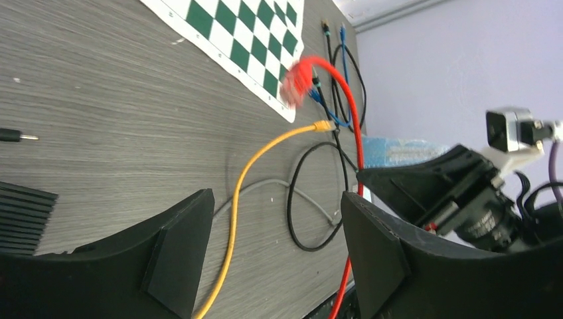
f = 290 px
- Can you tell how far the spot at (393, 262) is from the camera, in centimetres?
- Around 8 centimetres
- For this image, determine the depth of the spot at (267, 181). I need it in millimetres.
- Around 417 millimetres
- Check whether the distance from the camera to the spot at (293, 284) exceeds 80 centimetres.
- No
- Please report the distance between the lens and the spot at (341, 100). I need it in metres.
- Around 0.71 metres
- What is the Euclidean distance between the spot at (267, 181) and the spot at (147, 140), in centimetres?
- Around 19 centimetres
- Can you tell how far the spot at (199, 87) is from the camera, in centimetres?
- Around 34 centimetres
